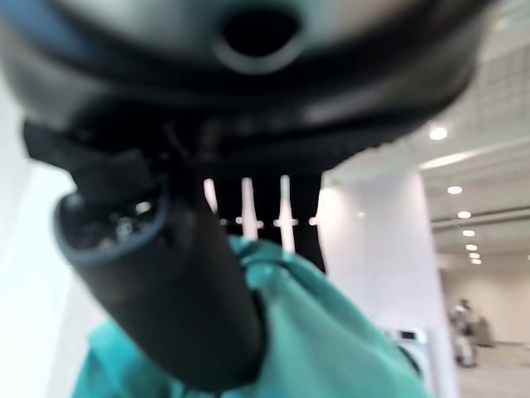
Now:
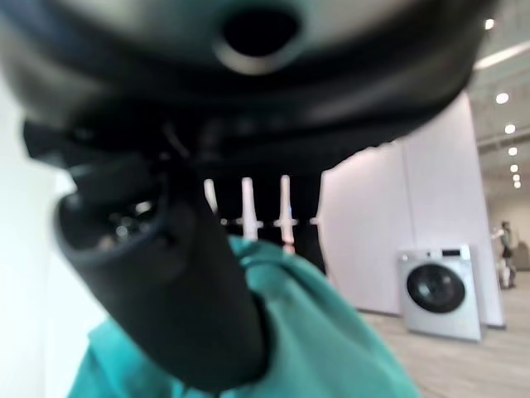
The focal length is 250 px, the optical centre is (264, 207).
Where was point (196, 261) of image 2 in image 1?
on the gripper
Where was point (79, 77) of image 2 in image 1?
on the gripper
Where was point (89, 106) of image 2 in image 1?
on the gripper
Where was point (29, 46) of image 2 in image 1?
on the gripper
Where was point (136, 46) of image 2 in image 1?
on the gripper
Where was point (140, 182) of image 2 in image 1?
on the gripper
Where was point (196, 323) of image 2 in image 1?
on the gripper
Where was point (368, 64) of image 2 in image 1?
on the gripper
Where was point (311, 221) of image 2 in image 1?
on the gripper
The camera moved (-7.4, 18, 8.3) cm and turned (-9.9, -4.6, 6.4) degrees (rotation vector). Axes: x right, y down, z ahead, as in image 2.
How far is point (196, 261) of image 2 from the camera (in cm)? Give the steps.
Same point in image 1: it moves with the camera, so can't triangulate
Depth by eye: about 6.0 cm
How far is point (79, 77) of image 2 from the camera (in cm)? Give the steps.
Same point in image 1: it moves with the camera, so can't triangulate
Depth by eye: about 4.7 cm
